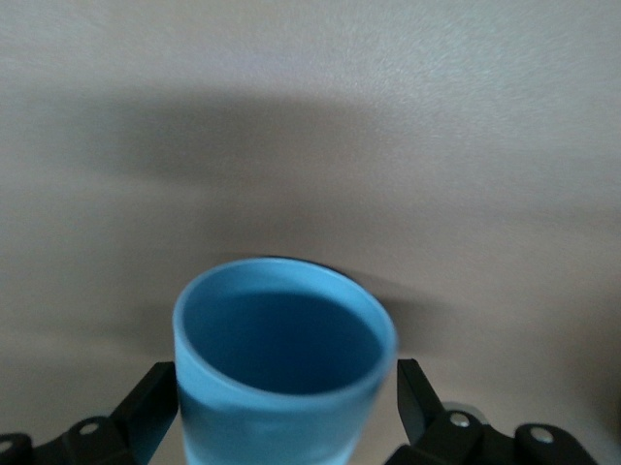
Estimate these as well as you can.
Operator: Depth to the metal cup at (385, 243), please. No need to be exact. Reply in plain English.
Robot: This photo doesn't show any metal cup.
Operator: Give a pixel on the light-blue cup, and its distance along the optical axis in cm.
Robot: (285, 363), 18 centimetres
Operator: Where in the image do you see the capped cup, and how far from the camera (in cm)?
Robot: I don't see the capped cup anywhere in the frame.
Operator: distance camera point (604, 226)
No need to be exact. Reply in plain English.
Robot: The depth is 16 centimetres.
